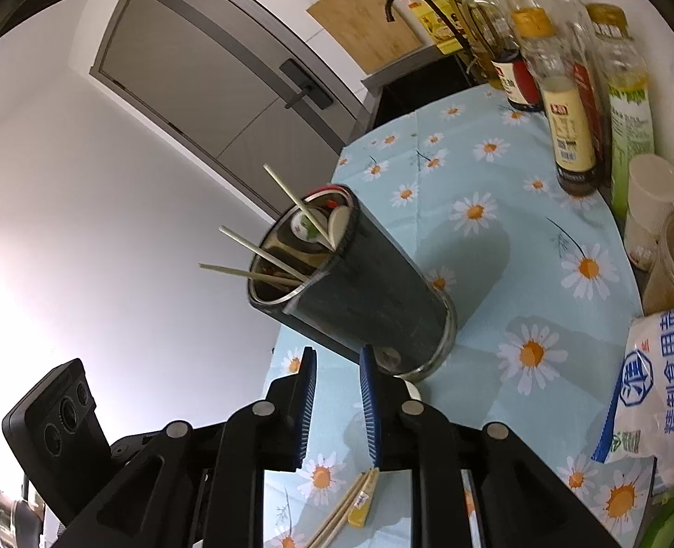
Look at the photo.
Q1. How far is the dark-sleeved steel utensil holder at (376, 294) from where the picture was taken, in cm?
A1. 18.1 centimetres.

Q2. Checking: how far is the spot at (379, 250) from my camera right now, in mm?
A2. 179 millimetres.

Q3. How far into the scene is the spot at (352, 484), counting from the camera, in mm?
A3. 219 millimetres.

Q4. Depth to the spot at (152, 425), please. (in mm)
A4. 1010 millimetres.

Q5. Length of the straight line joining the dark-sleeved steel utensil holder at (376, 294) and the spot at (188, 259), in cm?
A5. 144.0 centimetres.

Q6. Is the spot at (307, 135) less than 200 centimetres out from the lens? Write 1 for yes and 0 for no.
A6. 1

